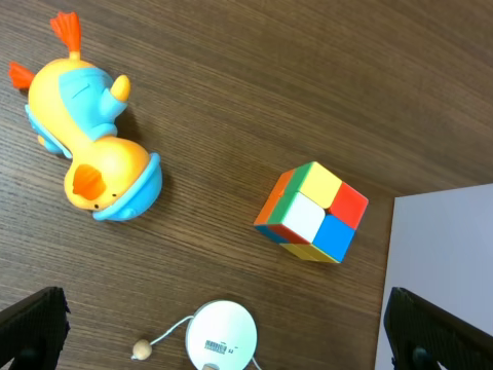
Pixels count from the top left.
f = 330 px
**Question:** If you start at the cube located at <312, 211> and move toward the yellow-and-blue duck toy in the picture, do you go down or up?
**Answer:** up

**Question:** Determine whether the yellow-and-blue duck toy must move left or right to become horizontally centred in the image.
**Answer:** right

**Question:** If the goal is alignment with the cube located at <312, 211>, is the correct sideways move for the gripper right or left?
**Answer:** right

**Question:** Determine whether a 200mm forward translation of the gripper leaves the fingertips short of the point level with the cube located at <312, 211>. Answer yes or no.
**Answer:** no

